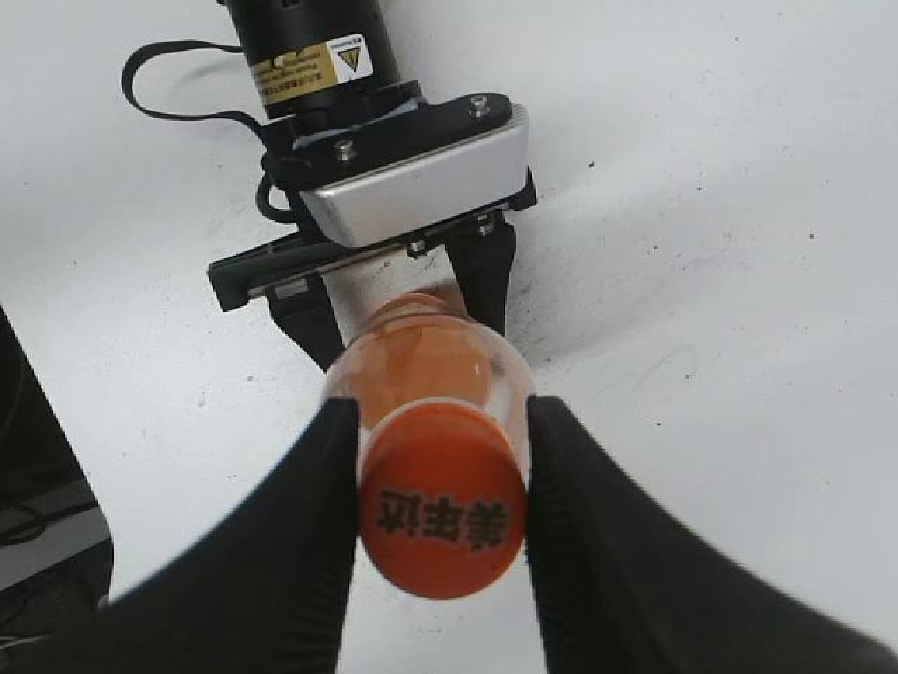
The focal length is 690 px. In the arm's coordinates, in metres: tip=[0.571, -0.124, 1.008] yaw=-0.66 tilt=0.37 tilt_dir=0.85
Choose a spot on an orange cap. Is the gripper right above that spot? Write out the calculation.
Orange cap: at (442, 514)
Where the gripper would land: (445, 456)
Error right in the image ~ -0.001 m
Error up in the image ~ -0.005 m
Image right, in the arm's axes = (cos(yaw), sin(yaw)) = (cos(-0.66), sin(-0.66)) = (0.790, -0.613)
Image up, in the arm's axes = (-sin(yaw), cos(yaw)) = (0.613, 0.790)
Move = error right * image right + error up * image up = -0.001 * (0.790, -0.613) + (-0.005) * (0.613, 0.790) = (-0.004, -0.003) m
Target = tip + move = (0.571, -0.124) + (-0.004, -0.003) = (0.567, -0.127) m
Distance to move = sqrt((-0.004)**2 + (-0.003)**2) = 0.005 m
Lined up (within 0.02 m)? 0.005 < 0.02, so yes
